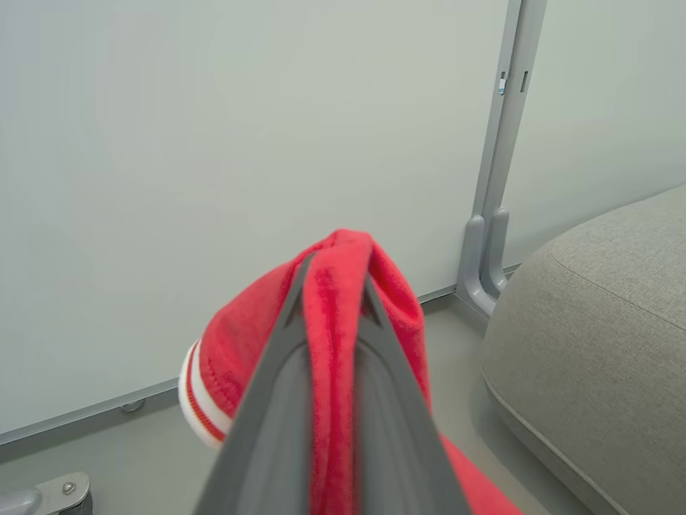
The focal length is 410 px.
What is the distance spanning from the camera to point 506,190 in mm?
807

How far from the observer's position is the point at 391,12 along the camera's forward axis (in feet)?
1.714

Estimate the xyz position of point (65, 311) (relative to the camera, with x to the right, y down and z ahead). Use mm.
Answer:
(-355, 69, 497)

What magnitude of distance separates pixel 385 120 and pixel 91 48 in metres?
0.383

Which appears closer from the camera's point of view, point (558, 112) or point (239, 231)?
point (239, 231)

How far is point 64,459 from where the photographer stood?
58.8cm

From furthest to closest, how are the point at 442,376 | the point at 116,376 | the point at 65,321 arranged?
the point at 442,376, the point at 116,376, the point at 65,321

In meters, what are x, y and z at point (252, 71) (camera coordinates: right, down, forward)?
(-0.108, -0.223, 0.473)

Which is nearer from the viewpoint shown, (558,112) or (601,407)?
(601,407)

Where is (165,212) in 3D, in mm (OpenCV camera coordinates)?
(-225, -57, 502)

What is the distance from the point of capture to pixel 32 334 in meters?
0.490

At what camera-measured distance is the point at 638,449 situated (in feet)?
1.365

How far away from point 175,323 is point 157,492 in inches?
9.29

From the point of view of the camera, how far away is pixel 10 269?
17.44 inches

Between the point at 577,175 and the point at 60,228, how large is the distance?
3.125 feet

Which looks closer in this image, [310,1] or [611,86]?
[310,1]

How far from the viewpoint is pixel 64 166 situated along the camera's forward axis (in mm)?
423

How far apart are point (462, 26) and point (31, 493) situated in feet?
2.761

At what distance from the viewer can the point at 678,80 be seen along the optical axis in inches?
35.13

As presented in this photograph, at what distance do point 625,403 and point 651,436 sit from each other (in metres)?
0.035

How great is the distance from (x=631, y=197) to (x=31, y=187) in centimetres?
124.0

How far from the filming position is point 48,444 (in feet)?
1.989

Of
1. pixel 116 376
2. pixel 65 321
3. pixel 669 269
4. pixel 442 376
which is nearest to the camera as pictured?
pixel 669 269
